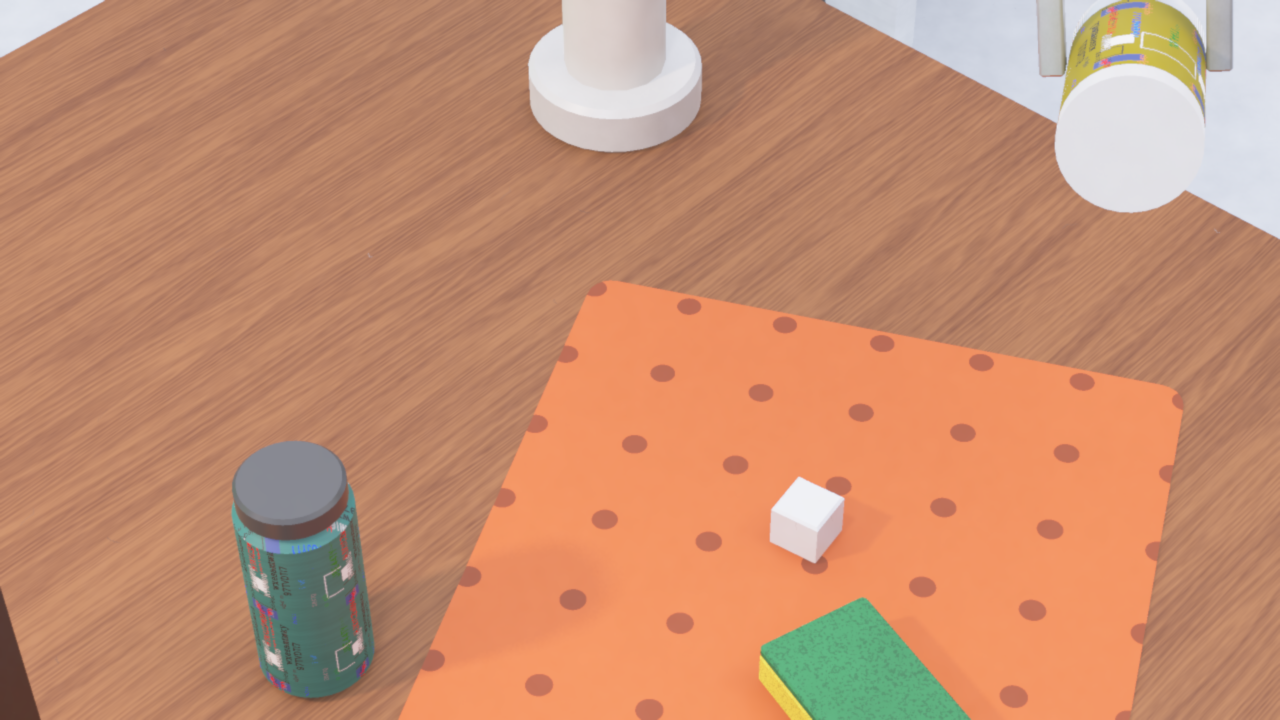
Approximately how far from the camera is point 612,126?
1.516 metres

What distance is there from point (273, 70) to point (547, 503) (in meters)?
0.442

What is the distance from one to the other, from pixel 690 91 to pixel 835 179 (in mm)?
111

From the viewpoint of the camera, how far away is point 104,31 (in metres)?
1.632

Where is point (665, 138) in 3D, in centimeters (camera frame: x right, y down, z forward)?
(1.7, -14.4, 153.6)

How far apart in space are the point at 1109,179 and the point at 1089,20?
0.365 feet

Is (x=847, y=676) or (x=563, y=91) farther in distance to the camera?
(x=563, y=91)

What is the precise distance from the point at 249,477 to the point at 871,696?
328mm

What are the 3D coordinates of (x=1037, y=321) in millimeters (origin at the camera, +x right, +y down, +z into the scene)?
(239, -23, 1420)

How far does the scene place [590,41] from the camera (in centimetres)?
150.3

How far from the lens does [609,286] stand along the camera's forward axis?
144.3 cm

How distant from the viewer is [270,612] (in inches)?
46.15

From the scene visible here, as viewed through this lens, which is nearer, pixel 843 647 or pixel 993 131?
pixel 843 647

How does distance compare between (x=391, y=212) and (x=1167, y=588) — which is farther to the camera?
(x=391, y=212)

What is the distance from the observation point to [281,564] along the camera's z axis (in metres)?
1.142

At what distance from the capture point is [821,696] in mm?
1186

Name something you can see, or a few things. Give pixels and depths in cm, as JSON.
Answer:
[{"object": "block", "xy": [806, 520], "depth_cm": 126.8}]

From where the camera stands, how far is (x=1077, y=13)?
3171 mm
